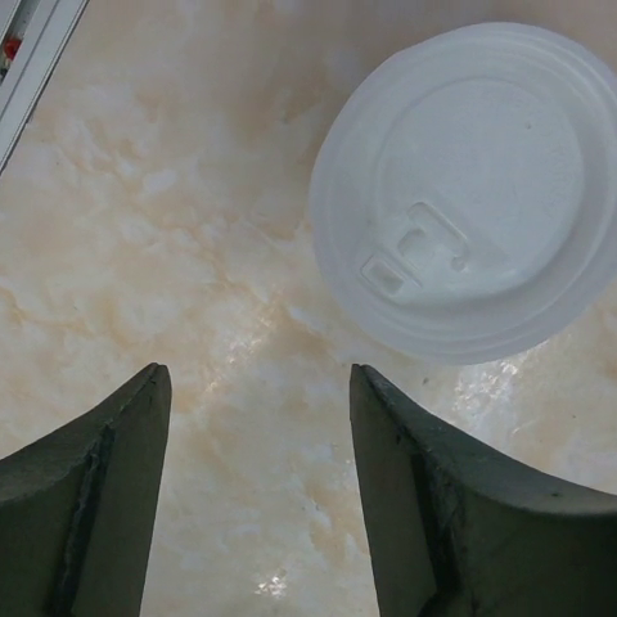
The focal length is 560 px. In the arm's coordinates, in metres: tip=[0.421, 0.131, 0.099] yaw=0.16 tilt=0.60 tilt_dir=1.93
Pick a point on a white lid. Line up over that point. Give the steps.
White lid: pixel (482, 180)
Spot straight below the gripper: (284, 302)
Error right in the image ≈ 0.061 m
Error up in the image ≈ 0.051 m
Image right, in the arm's axes = (cos(yaw), sin(yaw)) = (cos(0.16), sin(0.16)) = (0.987, 0.159)
Image up, in the arm's axes = (-sin(yaw), cos(yaw)) = (-0.159, 0.987)
Move = error right · image right + error up · image up = 0.061 · (0.987, 0.159) + 0.051 · (-0.159, 0.987) = (0.052, 0.060) m
New position = tip + move = (0.421, 0.131) + (0.052, 0.060) = (0.473, 0.191) m
Length of the move = √(0.052² + 0.060²) = 0.079 m
Lined up before moving (within 0.02 m)? 0.079 ≥ 0.02, so no
